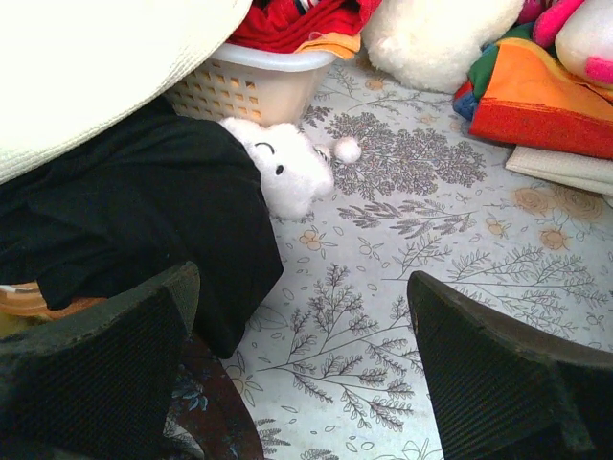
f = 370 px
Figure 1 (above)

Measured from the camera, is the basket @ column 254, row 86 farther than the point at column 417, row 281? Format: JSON {"estimate": true}
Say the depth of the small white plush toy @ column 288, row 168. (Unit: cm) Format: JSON {"estimate_cm": 24}
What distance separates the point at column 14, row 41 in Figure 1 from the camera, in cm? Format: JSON {"estimate_cm": 17}
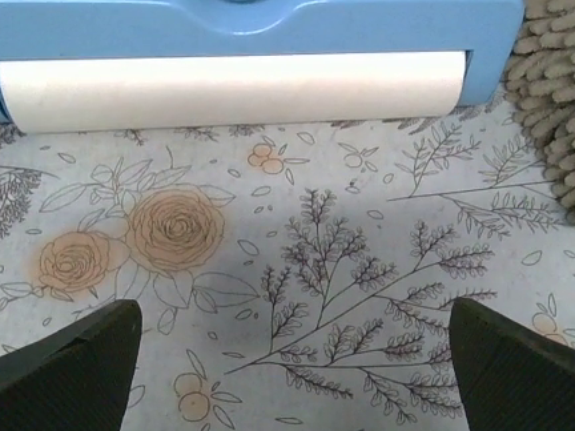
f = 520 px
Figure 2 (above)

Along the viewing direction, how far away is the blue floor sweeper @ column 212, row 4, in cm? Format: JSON {"estimate_cm": 19}
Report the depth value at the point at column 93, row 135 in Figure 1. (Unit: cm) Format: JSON {"estimate_cm": 17}
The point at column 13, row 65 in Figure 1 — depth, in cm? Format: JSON {"estimate_cm": 17}
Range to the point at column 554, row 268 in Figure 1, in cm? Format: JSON {"estimate_cm": 26}
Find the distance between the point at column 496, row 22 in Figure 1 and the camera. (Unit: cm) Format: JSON {"estimate_cm": 32}
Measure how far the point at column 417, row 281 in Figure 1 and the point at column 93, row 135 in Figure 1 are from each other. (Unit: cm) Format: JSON {"estimate_cm": 16}
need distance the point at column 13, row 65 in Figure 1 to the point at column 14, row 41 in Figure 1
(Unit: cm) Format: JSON {"estimate_cm": 1}
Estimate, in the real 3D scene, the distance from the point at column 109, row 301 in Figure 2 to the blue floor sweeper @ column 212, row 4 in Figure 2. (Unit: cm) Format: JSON {"estimate_cm": 12}
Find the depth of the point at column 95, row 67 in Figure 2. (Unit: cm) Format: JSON {"estimate_cm": 20}
